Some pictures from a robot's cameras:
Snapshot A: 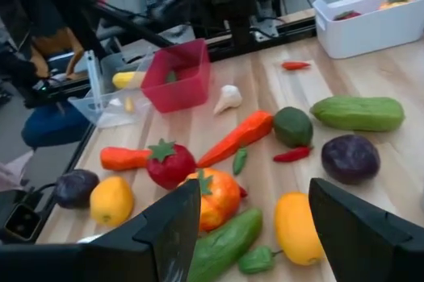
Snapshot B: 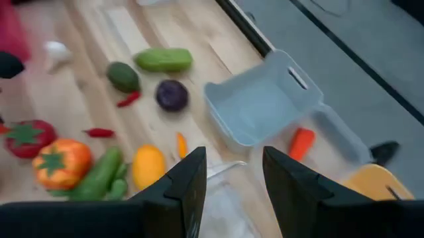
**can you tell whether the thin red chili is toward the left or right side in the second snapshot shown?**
Left

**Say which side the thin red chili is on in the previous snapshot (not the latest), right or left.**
Right

